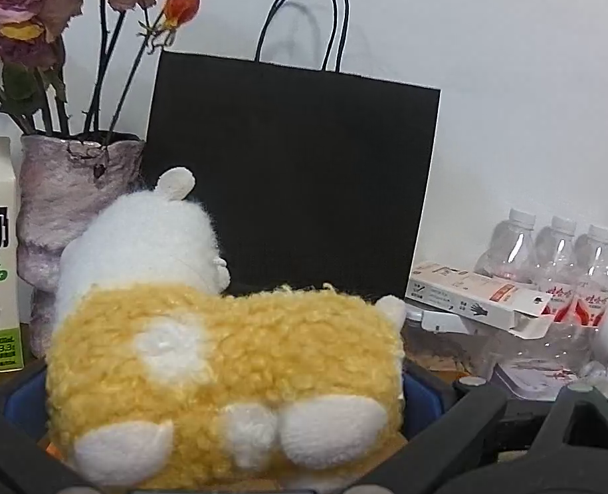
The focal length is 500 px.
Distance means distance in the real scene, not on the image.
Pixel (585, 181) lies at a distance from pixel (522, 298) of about 0.213 m.
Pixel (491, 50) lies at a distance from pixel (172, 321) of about 0.525 m.
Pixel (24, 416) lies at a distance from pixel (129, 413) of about 0.027 m.
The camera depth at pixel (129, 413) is 0.094 m.
